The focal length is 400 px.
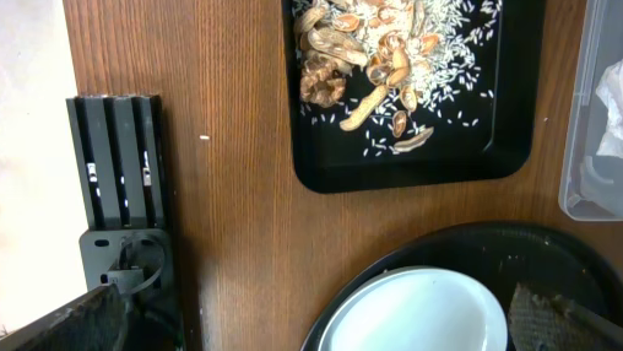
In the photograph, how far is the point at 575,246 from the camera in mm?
367

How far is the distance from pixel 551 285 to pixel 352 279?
21.0 centimetres

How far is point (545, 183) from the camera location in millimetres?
362

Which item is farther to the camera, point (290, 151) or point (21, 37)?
point (21, 37)

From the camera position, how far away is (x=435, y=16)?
0.304 meters

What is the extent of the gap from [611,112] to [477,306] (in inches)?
8.30

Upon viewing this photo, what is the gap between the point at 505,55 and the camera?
315 mm

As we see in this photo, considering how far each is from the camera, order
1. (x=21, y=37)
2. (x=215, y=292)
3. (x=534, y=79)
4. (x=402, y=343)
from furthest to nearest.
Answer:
(x=21, y=37), (x=402, y=343), (x=215, y=292), (x=534, y=79)

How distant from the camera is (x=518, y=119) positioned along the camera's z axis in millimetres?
316

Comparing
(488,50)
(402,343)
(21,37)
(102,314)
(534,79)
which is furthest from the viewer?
(21,37)

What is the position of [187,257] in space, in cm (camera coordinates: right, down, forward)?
(-10.8, 7.1, 35.1)

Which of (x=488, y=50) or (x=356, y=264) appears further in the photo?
(x=356, y=264)

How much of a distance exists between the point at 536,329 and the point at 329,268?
11.41 inches

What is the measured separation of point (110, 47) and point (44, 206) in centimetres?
80.7

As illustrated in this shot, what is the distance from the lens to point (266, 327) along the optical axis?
0.381 meters

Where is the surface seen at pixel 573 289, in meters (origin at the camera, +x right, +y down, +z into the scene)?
(0.266, 0.115, 0.398)

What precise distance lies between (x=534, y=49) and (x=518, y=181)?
122 mm

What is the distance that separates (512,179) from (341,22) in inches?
8.22

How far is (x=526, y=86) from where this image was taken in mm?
304

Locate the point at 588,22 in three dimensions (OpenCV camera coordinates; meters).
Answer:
(0.228, -0.126, 0.317)

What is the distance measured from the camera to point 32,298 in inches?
39.87

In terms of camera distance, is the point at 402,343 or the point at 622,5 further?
the point at 402,343

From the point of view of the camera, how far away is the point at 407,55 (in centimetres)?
30.9
